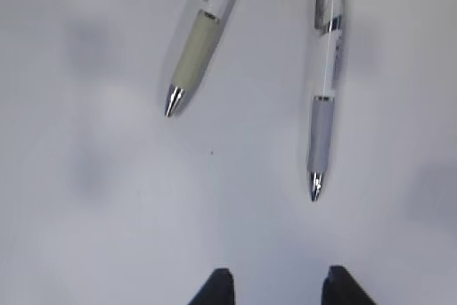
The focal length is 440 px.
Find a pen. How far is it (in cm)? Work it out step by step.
Pixel: (205, 33)
Edges: (184, 47), (210, 57)
Span in pixels = sqrt((210 - 184)^2 + (57 - 47)^2) = 28 px
Real span ≈ 1.5 cm
Distance from the camera = focal length * real span / span in pixels = 440 * 1.5 / 28 = 23.6 cm
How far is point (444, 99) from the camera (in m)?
0.242
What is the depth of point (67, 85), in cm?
23.5
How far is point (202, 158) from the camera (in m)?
0.242
